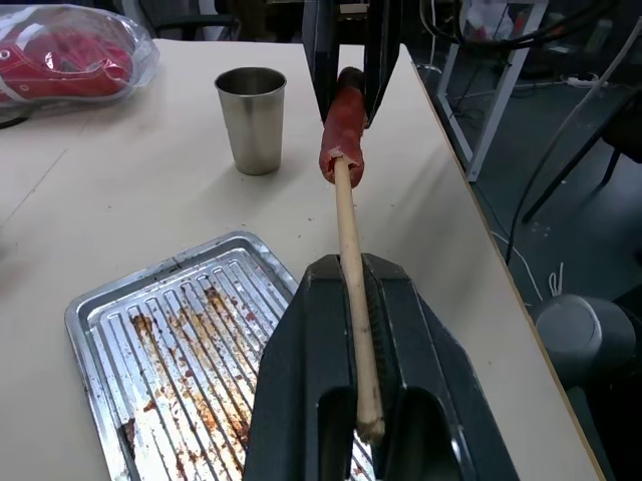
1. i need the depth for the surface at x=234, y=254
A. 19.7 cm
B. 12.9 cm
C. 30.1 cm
C
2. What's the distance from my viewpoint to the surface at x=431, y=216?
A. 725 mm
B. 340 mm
B
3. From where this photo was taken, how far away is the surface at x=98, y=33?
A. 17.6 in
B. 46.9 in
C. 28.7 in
A
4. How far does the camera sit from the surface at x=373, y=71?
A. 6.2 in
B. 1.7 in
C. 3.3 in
A
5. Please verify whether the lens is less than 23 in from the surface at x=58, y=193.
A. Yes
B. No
A
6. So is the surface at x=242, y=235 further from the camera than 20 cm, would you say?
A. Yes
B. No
A
